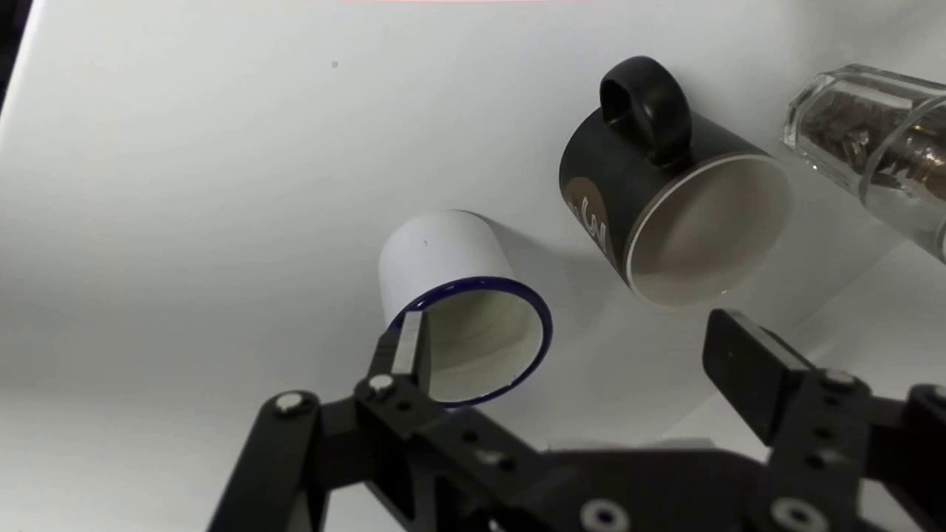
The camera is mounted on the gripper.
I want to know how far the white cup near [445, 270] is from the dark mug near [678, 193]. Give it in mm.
110 mm
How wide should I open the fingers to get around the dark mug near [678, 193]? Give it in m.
0.079 m
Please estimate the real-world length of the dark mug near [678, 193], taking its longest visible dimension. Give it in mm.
116 mm
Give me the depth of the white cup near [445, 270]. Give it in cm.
25.4 cm
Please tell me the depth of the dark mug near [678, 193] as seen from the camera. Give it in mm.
233 mm
